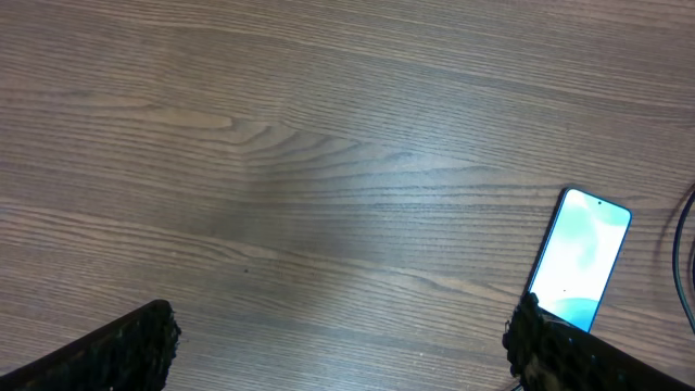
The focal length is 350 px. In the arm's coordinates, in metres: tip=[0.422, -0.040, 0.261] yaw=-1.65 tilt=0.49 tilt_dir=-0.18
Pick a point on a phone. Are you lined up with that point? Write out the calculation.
Phone: at (588, 231)
Going straight down, the gripper lands at: (333, 236)
Gap right in the image ≈ 0.262 m
Gap up in the image ≈ 0.006 m
Image right, in the arm's axes = (cos(yaw), sin(yaw)) = (cos(-1.65), sin(-1.65)) = (-0.079, -0.997)
Image up, in the arm's axes = (-sin(yaw), cos(yaw)) = (0.997, -0.079)
Move = gap right × image right + gap up × image up = 0.262 × (-0.079, -0.997) + 0.006 × (0.997, -0.079) = (-0.015, -0.262) m
Target = tip + move = (0.422, -0.040) + (-0.015, -0.262) = (0.407, -0.302) m
Length of the move = √((-0.015)² + (-0.262)²) = 0.262 m
Lined up (within 0.02 m)? 0.262 ≥ 0.02, so no
